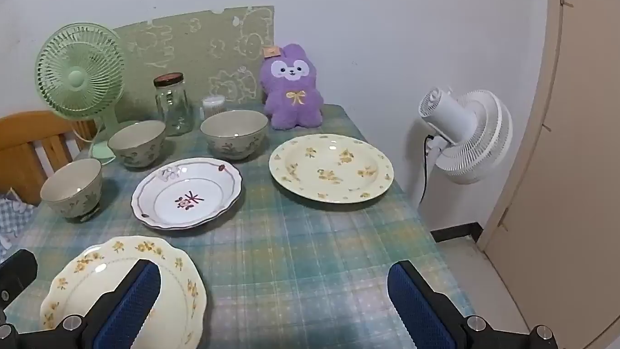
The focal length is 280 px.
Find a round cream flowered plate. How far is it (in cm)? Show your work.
Pixel: (324, 167)
Endpoints: (270, 157), (392, 179)
Apparent span = √((392 - 270)² + (179 - 157)²) = 124 px
Physical span ≈ 20.8 cm
Depth = focal length · physical span / apparent span = 280 · 20.8 / 124 = 47.0 cm
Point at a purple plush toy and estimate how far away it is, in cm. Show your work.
Pixel: (294, 101)
Endpoints: (264, 91), (315, 84)
Apparent span = √((315 - 264)² + (91 - 84)²) = 51 px
Physical span ≈ 12.2 cm
Depth = focal length · physical span / apparent span = 280 · 12.2 / 51 = 67.0 cm
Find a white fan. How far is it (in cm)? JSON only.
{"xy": [474, 126], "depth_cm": 61.6}
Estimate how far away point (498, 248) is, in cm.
104.0
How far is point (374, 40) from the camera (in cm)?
67.8
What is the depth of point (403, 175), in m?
0.96
